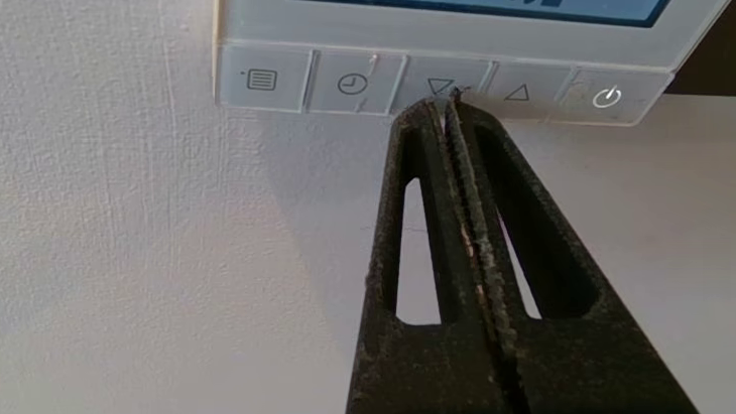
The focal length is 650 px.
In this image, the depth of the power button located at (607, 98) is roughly 5 inches.
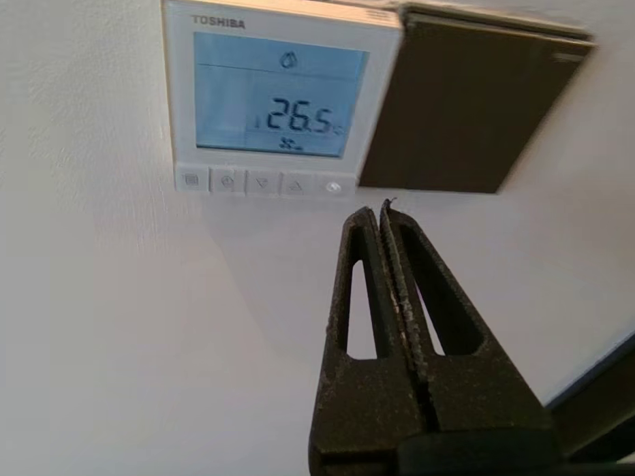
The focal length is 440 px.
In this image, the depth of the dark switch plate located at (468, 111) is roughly 8 inches.
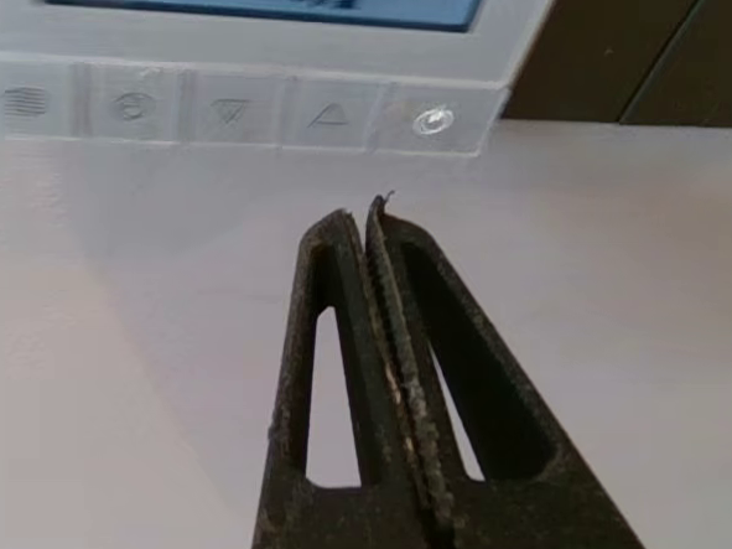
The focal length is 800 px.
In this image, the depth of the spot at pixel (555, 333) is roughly 9 inches.
